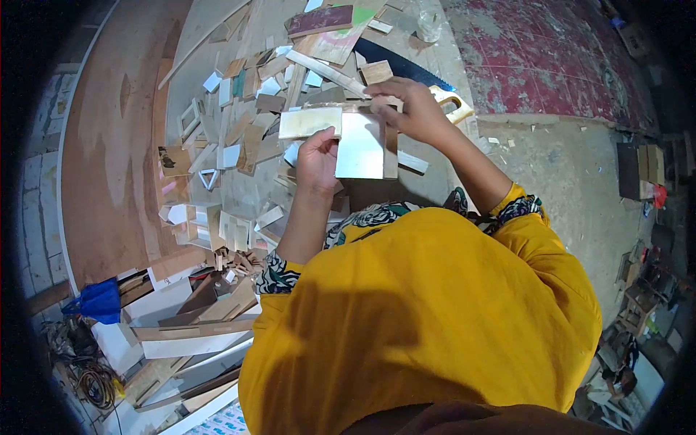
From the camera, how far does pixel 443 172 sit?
505 millimetres

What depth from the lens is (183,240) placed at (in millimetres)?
706

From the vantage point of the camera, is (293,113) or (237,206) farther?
(237,206)

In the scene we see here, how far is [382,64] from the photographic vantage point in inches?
17.67

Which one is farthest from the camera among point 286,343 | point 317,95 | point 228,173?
point 228,173

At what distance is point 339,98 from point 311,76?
11.4cm

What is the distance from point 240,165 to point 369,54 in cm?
47.3

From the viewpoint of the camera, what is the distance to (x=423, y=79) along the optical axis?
0.45 metres

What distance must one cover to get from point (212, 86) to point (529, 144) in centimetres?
162.2

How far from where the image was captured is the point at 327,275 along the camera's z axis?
26.5cm

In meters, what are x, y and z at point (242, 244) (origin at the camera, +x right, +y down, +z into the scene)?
(-0.360, 0.060, 0.614)

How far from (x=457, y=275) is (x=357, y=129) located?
0.887ft

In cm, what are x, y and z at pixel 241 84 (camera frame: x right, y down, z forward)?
(-36.2, -42.6, 50.8)

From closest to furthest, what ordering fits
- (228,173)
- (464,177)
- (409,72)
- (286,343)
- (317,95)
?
(286,343) → (464,177) → (409,72) → (317,95) → (228,173)

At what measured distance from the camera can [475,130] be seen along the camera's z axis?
0.47 meters

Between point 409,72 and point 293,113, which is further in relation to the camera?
point 409,72

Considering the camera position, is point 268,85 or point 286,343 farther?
point 268,85

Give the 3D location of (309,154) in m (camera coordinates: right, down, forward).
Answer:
(-0.073, -0.102, 0.306)

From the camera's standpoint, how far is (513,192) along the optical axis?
28.7 cm

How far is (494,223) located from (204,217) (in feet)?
2.73

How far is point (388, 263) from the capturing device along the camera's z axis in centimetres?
24.0

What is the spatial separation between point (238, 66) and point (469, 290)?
81.1 cm

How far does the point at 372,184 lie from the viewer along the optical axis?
55.5 centimetres
